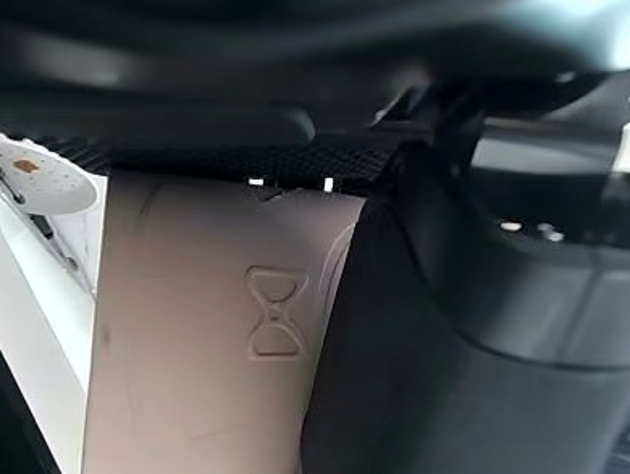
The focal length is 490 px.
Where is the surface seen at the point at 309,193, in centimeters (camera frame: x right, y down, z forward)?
(-0.1, -0.8, 9.6)

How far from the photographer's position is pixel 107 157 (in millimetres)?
82

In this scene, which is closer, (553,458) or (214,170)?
(553,458)

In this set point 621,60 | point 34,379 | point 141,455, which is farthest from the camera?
point 34,379

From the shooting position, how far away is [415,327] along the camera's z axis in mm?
63

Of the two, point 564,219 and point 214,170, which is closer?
point 564,219

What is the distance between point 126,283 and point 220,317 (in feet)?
0.060

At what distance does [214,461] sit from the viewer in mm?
88

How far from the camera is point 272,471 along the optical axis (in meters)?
0.089

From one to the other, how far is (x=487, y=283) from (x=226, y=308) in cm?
5.0

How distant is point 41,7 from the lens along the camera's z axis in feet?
0.154

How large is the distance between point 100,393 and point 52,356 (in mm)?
297

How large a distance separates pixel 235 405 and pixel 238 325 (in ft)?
0.049

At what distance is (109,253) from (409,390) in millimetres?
57

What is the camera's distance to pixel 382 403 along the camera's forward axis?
0.226 ft

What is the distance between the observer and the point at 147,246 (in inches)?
3.48

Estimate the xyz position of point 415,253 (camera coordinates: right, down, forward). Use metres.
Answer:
(0.013, 0.002, 0.063)

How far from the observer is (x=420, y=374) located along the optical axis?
0.062 metres

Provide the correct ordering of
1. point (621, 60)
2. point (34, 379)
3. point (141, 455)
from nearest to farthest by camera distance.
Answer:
point (621, 60), point (141, 455), point (34, 379)

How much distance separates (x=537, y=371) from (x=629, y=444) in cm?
10.1

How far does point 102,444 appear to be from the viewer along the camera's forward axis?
0.086 m

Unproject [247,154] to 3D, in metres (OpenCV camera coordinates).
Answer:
(-0.011, -0.013, 0.080)

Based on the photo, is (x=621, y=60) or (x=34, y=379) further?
(x=34, y=379)
